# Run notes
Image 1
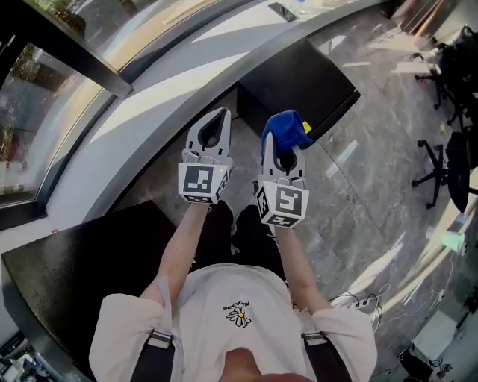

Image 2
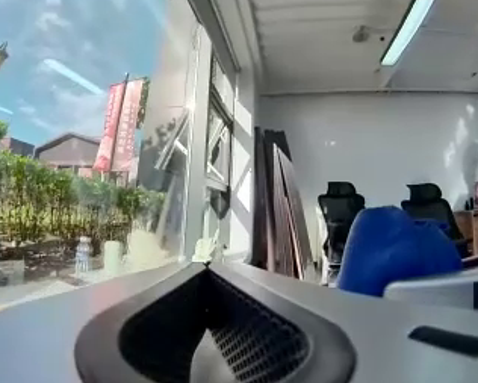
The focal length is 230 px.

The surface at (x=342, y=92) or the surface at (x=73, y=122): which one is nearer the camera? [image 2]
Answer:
surface at (x=73, y=122)
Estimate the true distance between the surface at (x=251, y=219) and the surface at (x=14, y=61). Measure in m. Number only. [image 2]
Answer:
2.39
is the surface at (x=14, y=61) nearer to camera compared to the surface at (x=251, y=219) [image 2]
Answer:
Yes.
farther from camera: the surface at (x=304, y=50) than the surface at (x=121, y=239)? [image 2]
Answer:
Yes.
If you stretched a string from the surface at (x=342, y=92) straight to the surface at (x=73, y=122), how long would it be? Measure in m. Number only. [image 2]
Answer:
3.86
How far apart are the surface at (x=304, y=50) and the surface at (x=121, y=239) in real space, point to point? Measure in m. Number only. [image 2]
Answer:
3.09
